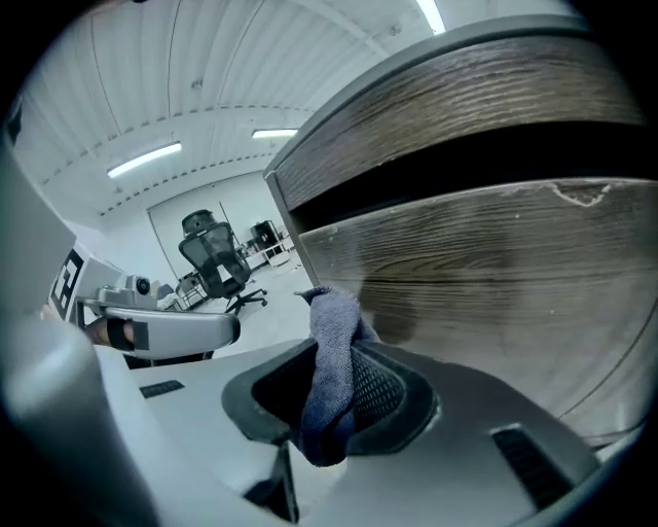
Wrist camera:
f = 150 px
Give me the depth of the cloth @ x=331, y=361. In cm, please. Write numbers in words. Nine centimetres.
The point at x=236, y=175 and the point at x=325, y=273: which of them is farther from the lens? The point at x=236, y=175.
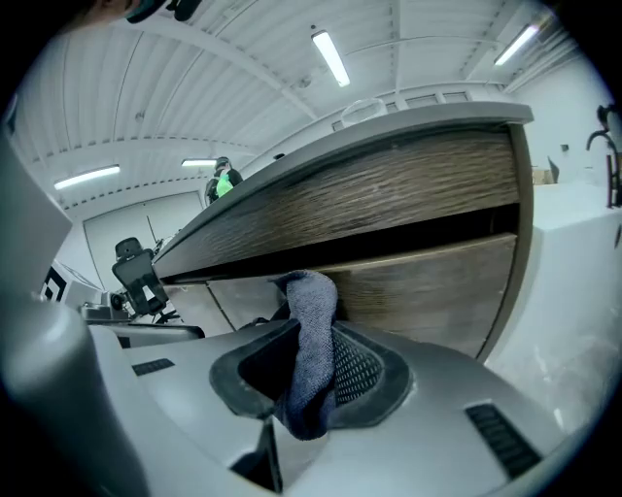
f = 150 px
Give me the depth of the point at x=418, y=143. In cm, please. Write numbers in words. Six centimetres.
The cabinet door @ x=429, y=284 and the point at x=210, y=147: which of them is farther from the lens? The point at x=210, y=147.
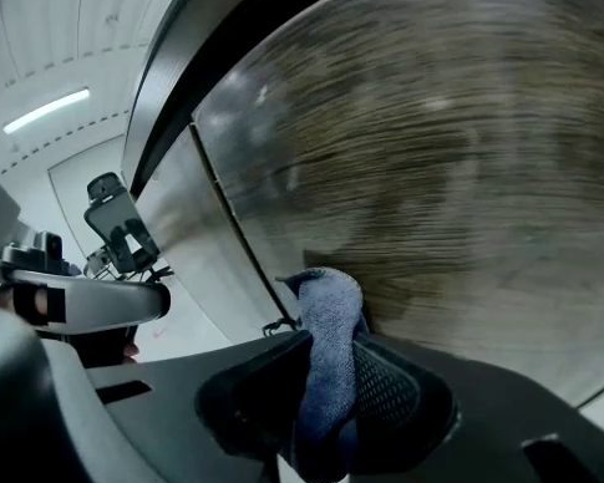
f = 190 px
Give me the depth of the point at x=394, y=326. In cm, please. Write numbers in words. Eleven centimetres.
The point at x=294, y=98 and the dark wood-grain cabinet door @ x=490, y=169: which of them is farther from the lens? The point at x=294, y=98.
